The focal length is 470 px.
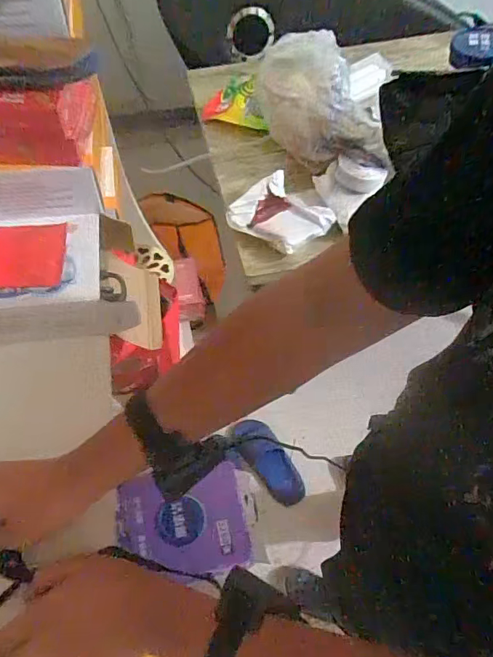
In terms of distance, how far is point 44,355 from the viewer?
53.6 cm

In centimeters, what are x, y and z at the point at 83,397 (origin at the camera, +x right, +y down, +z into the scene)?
(-19.0, 8.4, 53.4)

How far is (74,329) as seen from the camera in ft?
1.758

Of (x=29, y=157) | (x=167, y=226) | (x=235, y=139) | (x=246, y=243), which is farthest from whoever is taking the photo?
(x=167, y=226)

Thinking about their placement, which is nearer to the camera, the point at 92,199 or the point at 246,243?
the point at 92,199

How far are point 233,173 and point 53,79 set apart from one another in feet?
1.867

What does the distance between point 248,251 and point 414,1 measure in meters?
1.018

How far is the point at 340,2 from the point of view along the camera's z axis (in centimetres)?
136.2

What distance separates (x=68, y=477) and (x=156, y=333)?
250 millimetres

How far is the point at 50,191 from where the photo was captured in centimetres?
53.7

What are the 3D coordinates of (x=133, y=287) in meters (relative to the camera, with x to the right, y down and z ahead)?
(-0.150, -0.050, 0.622)

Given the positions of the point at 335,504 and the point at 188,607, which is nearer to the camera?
the point at 188,607

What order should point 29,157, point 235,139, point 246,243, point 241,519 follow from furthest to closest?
point 235,139, point 246,243, point 241,519, point 29,157

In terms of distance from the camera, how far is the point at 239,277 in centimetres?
86.2

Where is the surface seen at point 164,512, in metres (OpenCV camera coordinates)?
(-0.121, 0.275, 0.663)

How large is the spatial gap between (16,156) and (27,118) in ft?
0.170

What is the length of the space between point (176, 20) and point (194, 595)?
54.39 inches

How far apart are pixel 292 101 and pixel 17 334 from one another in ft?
1.967

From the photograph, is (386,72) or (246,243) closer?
(246,243)

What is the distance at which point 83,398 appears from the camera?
53.4 centimetres

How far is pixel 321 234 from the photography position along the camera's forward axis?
2.858 ft

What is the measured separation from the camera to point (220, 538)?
65.9 centimetres

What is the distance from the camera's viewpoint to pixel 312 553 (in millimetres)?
1232
